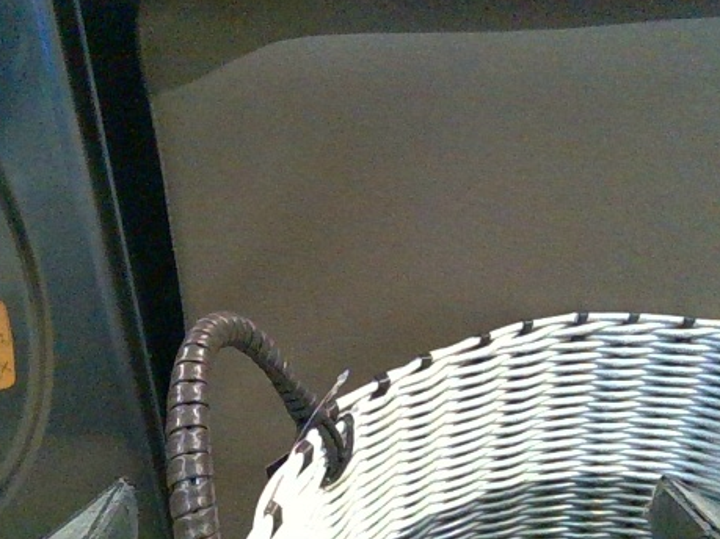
the woven basket @ (532, 444) left or right of hand	Right
forward distance from fingertips along the approach axis to the woven basket @ (532, 444)	9.3 in
